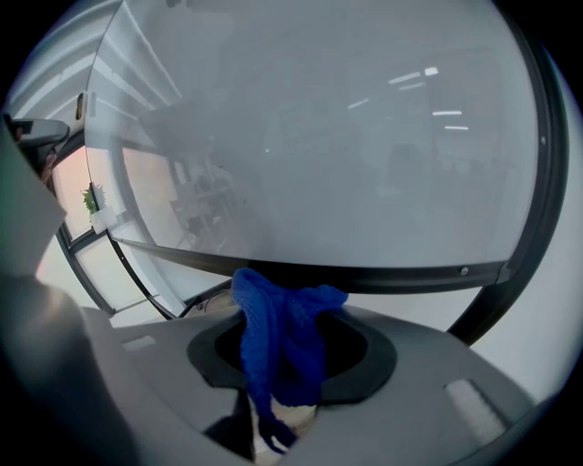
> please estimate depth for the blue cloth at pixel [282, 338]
76 millimeters
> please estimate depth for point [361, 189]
72 millimeters
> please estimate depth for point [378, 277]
82 millimeters
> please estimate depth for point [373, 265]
83 millimeters
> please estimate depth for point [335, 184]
76 millimeters
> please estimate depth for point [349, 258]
88 millimeters
